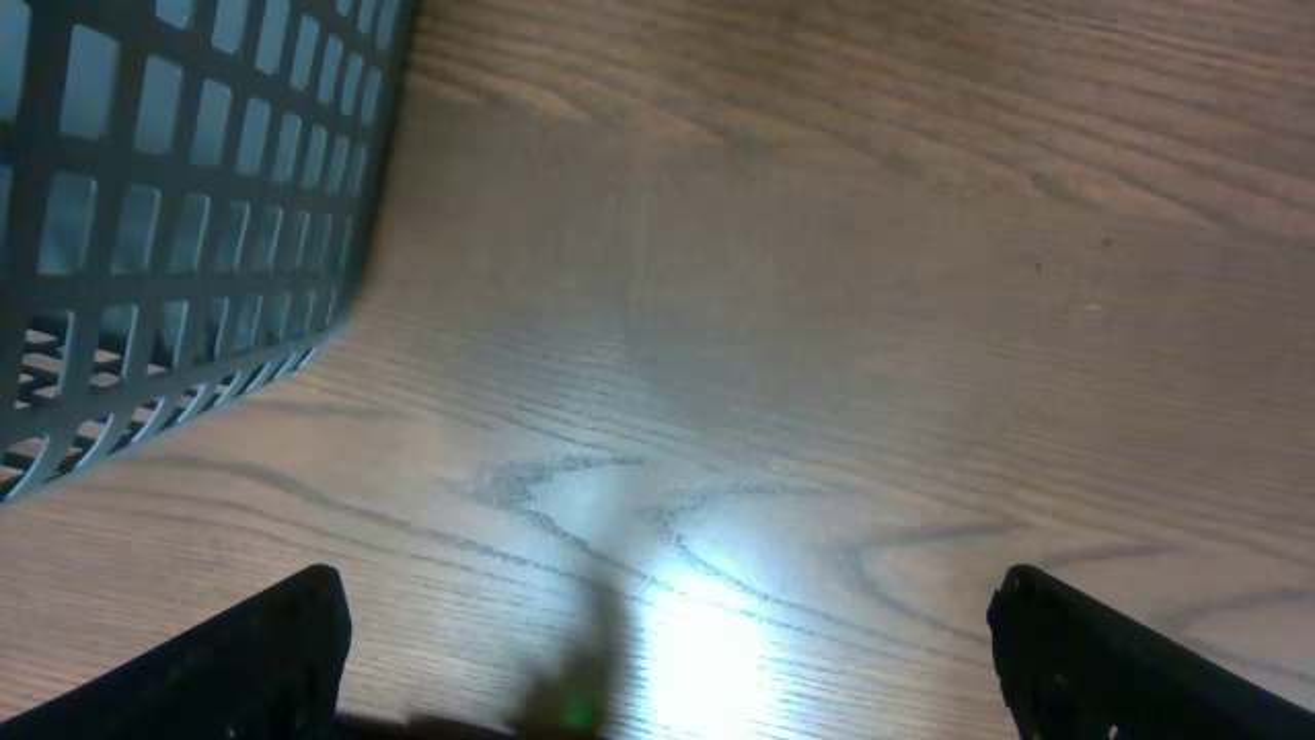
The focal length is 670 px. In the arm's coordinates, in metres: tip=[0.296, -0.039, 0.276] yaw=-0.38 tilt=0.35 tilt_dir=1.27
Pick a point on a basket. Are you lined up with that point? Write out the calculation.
Basket: at (198, 109)
Going straight down, the gripper lands at: (674, 376)
Error right in the image: about -0.144 m
Error up in the image: about 0.099 m
Image right, in the arm's axes = (cos(yaw), sin(yaw)) = (cos(-0.38), sin(-0.38)) = (0.929, -0.371)
Image up, in the arm's axes = (-sin(yaw), cos(yaw)) = (0.371, 0.929)
Move = error right * image right + error up * image up = -0.144 * (0.929, -0.371) + 0.099 * (0.371, 0.929) = (-0.097, 0.145) m
New position = tip + move = (0.296, -0.039) + (-0.097, 0.145) = (0.199, 0.106) m
Length of the move = sqrt((-0.097)^2 + 0.145^2) = 0.174 m
Lined up (within 0.02 m)? 0.174 >= 0.02, so no
